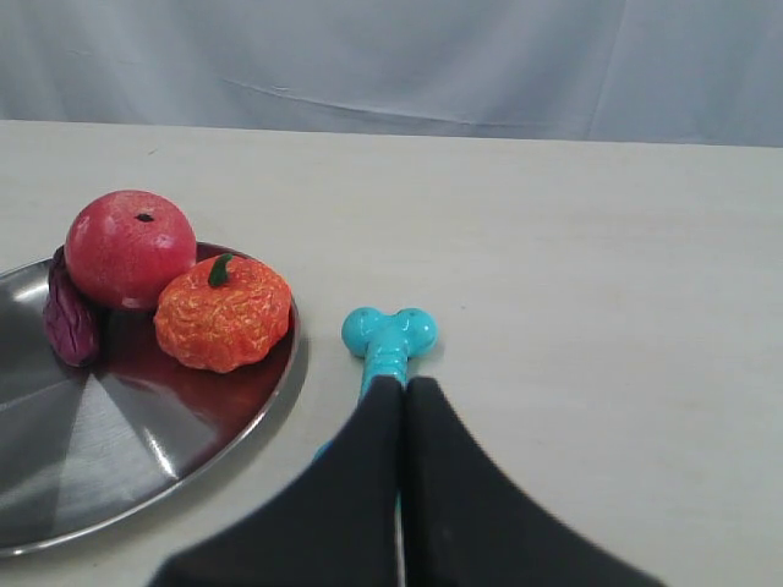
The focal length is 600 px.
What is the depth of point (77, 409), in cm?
36.1
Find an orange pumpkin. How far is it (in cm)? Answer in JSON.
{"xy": [222, 317], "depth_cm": 35.4}
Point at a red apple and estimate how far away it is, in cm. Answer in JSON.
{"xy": [131, 241], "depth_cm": 38.6}
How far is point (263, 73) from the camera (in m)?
1.008
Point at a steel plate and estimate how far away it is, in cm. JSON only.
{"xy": [102, 439], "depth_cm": 34.1}
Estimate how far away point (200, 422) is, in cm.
34.8
